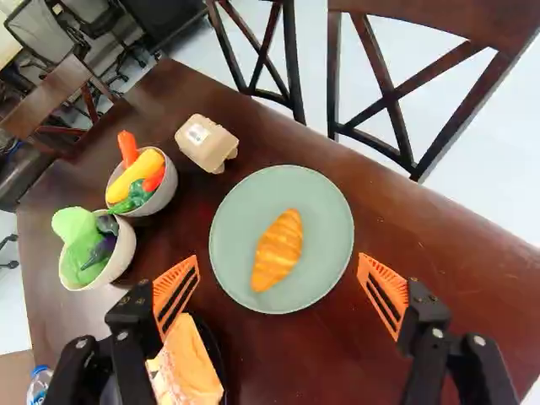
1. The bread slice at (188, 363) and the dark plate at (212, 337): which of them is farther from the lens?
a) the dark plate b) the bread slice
a
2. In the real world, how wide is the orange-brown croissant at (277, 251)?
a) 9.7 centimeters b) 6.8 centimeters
b
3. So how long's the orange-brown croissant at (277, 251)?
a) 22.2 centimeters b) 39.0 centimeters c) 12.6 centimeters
c
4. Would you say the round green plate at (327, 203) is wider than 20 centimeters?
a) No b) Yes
b
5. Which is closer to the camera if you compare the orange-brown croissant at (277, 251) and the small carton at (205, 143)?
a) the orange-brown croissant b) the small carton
a
